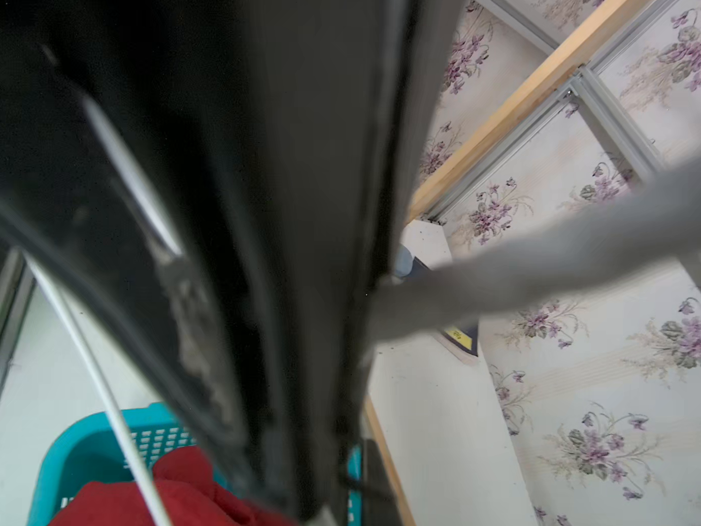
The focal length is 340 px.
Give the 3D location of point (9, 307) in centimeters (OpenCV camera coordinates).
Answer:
(-35.4, 4.3, 35.4)

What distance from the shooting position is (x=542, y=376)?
2.020 feet

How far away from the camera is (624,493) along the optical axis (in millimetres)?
501

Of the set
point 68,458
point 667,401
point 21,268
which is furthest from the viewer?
point 667,401

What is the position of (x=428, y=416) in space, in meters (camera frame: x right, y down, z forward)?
(0.125, 0.230, 0.549)

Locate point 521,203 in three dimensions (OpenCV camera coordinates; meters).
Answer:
(0.345, -0.113, 0.692)

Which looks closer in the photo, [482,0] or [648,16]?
[482,0]

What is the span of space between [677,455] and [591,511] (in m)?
0.153

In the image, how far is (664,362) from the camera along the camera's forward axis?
0.483 metres

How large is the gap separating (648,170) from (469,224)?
1.104 feet

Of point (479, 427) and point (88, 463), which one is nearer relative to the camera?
point (88, 463)

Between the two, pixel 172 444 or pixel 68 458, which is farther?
pixel 172 444

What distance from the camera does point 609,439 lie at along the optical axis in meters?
0.524

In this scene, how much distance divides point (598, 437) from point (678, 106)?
0.478 meters

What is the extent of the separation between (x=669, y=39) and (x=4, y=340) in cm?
92.6

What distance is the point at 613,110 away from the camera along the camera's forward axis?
542 millimetres

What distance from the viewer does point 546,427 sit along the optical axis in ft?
1.961

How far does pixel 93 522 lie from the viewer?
20.5 centimetres

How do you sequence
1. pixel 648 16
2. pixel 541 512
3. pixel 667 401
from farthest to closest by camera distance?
1. pixel 541 512
2. pixel 648 16
3. pixel 667 401

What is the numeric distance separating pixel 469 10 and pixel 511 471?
27.32 inches

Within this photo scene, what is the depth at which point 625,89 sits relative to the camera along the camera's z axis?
21.83 inches

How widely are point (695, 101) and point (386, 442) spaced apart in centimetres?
62.9

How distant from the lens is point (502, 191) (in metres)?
0.731
